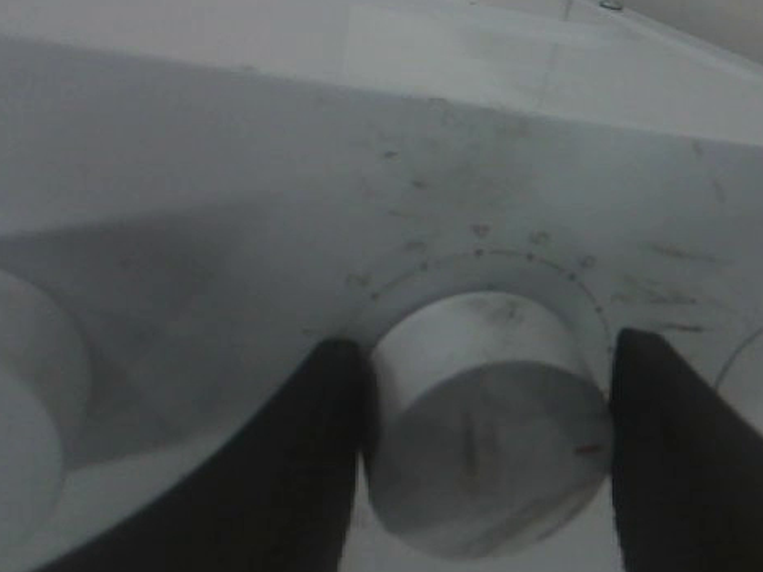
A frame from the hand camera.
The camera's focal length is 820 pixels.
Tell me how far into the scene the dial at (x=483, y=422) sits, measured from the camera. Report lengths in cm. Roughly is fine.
approximately 11 cm
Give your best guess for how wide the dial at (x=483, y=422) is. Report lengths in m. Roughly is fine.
approximately 0.03 m
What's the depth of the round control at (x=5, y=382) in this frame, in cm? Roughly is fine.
approximately 10 cm
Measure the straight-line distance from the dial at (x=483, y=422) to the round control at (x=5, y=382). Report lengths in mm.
approximately 58 mm
